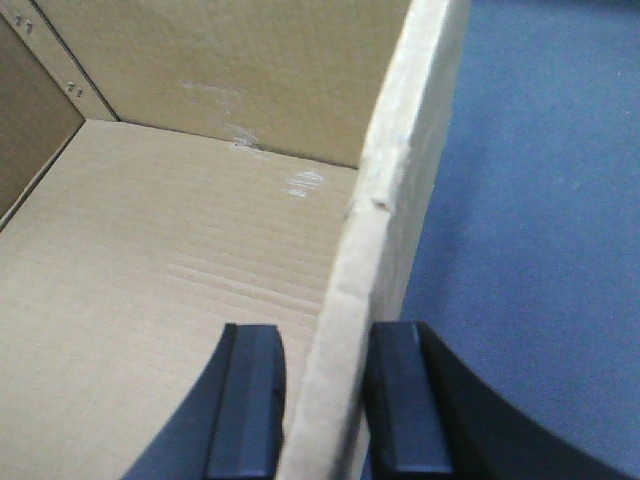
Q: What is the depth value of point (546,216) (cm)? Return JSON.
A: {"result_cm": 50.7}
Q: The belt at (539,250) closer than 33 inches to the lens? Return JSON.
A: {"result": true}
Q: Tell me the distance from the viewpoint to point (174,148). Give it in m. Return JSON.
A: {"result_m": 0.378}
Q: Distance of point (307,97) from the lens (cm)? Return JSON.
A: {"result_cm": 29.8}
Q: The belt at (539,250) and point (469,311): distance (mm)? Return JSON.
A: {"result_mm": 99}
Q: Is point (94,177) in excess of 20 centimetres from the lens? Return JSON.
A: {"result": true}
